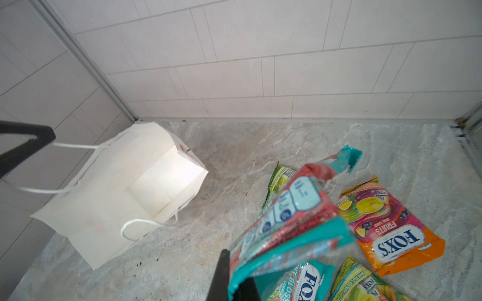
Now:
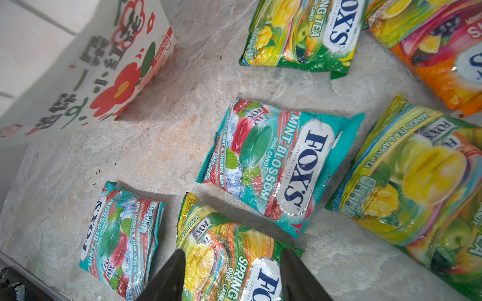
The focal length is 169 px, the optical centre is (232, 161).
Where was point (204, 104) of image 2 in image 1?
[235, 226]
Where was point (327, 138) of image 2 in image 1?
[316, 278]
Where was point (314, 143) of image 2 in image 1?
[310, 280]
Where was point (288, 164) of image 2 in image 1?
[296, 291]
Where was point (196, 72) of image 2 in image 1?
[229, 199]
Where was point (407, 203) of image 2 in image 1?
out of view
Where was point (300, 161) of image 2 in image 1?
[302, 290]
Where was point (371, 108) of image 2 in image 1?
[338, 256]
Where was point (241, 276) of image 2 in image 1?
out of view
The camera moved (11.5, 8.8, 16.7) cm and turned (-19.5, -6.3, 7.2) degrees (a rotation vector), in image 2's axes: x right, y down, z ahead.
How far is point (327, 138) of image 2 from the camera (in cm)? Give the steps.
Match in image 1: (316, 278)
Lens distortion: small, but non-square pixels can throw off triangulation
Depth ≈ 17.0 cm
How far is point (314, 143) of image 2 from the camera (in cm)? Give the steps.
Match in image 1: (310, 280)
Lens distortion: small, but non-square pixels can throw off triangulation
Depth ≈ 17.4 cm
